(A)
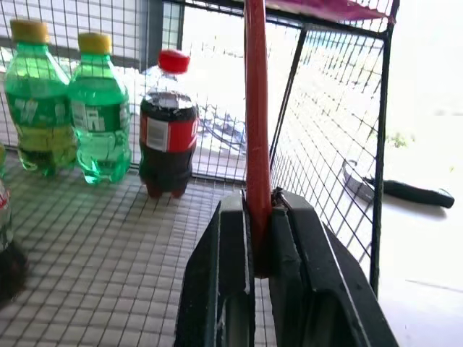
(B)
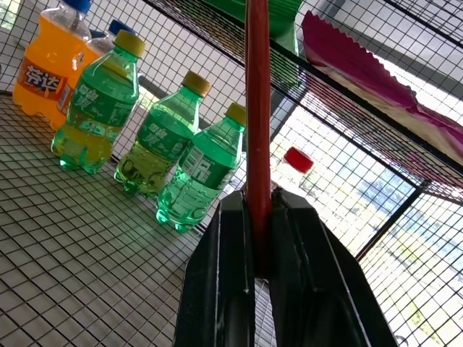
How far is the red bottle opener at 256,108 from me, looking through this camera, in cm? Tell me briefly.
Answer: It's roughly 8.5 centimeters from the lens.
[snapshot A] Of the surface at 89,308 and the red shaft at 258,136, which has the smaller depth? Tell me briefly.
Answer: The red shaft at 258,136 is closer.
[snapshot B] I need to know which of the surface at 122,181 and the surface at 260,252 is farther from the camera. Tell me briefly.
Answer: The farther one is the surface at 122,181.
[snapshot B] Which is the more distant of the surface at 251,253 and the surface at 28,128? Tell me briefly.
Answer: I'd go with the surface at 28,128.
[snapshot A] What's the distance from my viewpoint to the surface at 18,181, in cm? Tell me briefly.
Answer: Approximately 32.1 centimeters.
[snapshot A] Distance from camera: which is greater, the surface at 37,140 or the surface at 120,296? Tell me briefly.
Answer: The surface at 37,140 is the more distant one.
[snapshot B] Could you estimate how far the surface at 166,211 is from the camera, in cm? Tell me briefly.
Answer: It's roughly 32.9 centimeters from the lens.
